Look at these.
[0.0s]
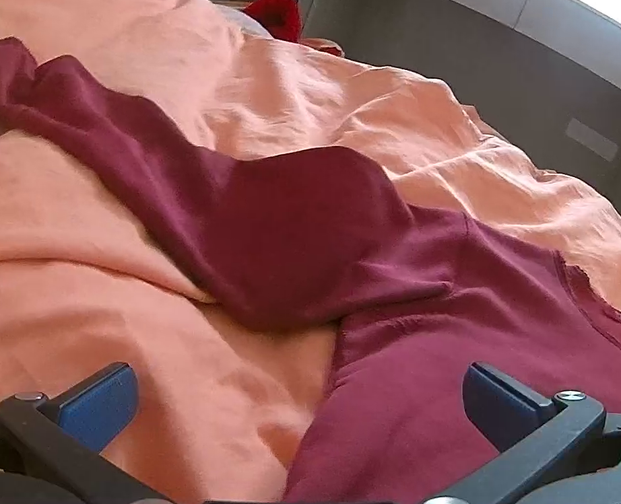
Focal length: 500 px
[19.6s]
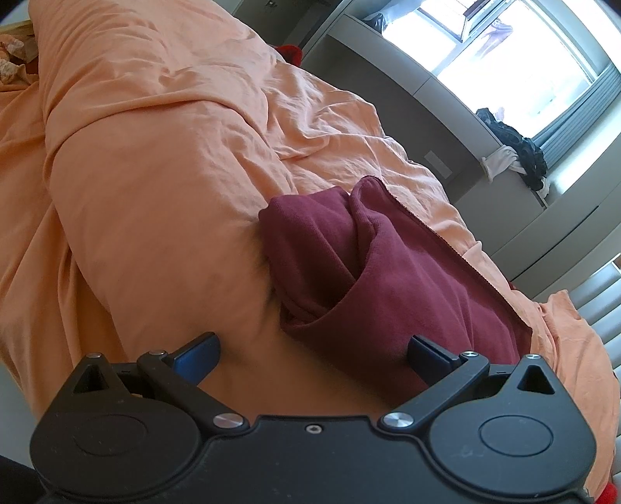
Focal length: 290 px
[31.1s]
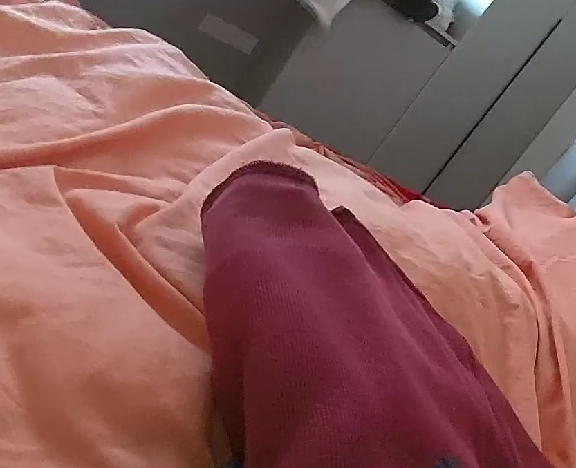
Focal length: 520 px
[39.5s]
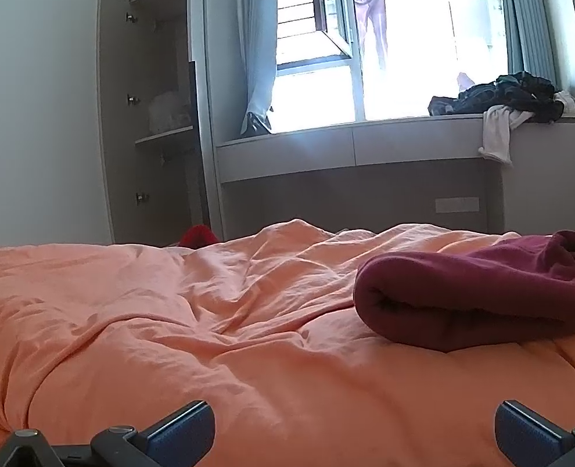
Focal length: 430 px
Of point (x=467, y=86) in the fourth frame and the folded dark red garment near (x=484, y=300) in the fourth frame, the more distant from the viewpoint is point (x=467, y=86) in the fourth frame.
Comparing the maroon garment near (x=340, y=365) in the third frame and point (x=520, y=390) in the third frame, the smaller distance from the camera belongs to the maroon garment near (x=340, y=365) in the third frame.
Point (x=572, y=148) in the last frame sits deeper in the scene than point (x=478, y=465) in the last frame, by 1487 millimeters.
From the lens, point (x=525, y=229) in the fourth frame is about 1813 millimeters away.
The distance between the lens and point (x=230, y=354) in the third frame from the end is 142 millimeters.
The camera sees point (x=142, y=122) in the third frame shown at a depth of 420 millimeters.
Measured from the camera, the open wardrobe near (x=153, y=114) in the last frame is 2425 millimeters away.
